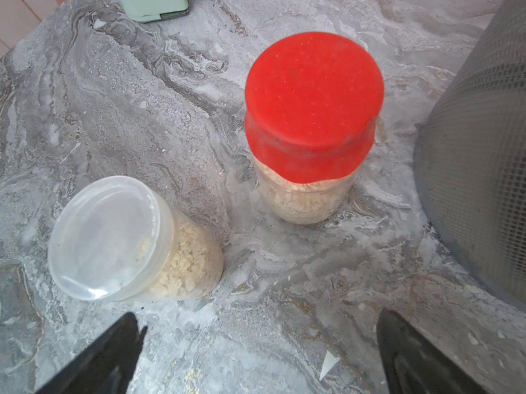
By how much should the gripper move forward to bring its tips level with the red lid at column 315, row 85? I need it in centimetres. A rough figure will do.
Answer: The red lid at column 315, row 85 is 6 cm ahead.
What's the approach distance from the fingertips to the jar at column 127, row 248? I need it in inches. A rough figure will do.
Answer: 1 in forward.
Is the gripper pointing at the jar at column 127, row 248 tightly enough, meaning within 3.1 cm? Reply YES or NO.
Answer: NO.
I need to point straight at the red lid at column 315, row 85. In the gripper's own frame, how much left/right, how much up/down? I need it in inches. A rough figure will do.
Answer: Move 1 in right and 3 in up.
